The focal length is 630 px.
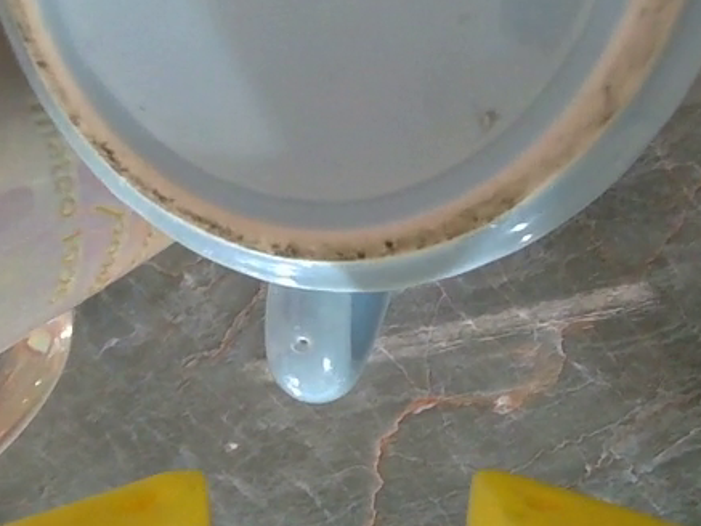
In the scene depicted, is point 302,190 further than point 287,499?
No

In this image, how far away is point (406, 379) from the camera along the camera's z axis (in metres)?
0.193

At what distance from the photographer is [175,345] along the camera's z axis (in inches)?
8.36

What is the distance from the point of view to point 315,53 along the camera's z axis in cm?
8.3

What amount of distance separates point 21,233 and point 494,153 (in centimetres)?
8.5

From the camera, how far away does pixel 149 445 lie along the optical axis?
9.15 inches

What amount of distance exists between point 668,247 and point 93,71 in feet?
0.455

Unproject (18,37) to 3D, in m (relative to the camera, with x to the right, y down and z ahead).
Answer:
(-0.049, -0.034, 0.091)

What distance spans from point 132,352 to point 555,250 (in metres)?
0.145

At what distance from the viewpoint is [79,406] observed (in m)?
0.235

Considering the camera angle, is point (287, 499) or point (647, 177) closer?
point (647, 177)

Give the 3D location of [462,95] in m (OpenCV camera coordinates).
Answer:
(0.014, -0.021, 0.078)

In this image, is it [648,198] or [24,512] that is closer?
[648,198]

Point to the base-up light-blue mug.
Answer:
(347, 45)

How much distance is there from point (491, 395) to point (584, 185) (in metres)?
0.121

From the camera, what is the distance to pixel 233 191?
91 millimetres

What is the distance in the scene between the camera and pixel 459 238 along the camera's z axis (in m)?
0.082

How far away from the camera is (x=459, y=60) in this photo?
7.8 centimetres
